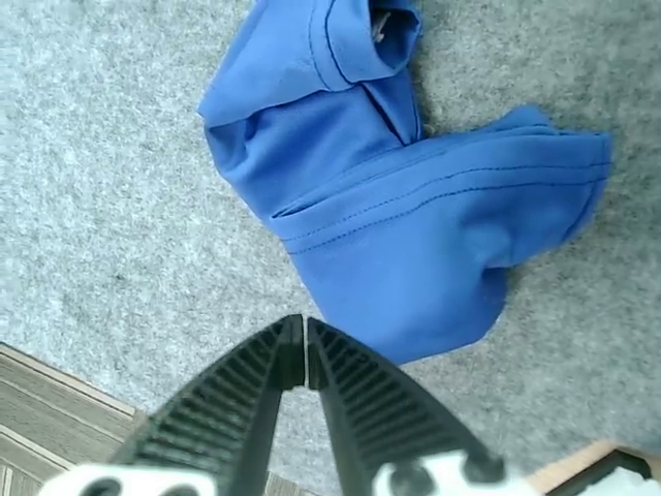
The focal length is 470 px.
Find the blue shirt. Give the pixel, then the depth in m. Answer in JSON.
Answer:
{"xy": [412, 217], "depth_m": 0.183}

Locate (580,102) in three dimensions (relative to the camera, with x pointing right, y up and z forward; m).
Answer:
(0.109, 0.063, 0.201)

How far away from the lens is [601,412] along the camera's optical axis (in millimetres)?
210

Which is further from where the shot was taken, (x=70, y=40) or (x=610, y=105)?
(x=70, y=40)

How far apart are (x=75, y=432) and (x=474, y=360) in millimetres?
1285

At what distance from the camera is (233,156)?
8.62 inches

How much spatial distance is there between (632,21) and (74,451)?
1.43 m

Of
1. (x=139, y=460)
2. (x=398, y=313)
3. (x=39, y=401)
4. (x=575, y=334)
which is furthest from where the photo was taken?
(x=39, y=401)

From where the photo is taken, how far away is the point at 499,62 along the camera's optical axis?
0.685ft

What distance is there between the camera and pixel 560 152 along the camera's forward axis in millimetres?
170

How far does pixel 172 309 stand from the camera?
0.28m

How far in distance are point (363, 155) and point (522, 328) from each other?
0.11m

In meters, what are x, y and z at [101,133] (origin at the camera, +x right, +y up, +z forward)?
(-0.135, 0.068, 0.279)

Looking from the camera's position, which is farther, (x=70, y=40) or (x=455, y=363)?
(x=70, y=40)

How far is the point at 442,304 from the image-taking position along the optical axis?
17.9cm

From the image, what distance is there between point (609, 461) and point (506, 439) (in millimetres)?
45

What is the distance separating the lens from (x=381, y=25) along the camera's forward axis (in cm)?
20.1

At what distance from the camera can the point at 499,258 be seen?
6.90 inches
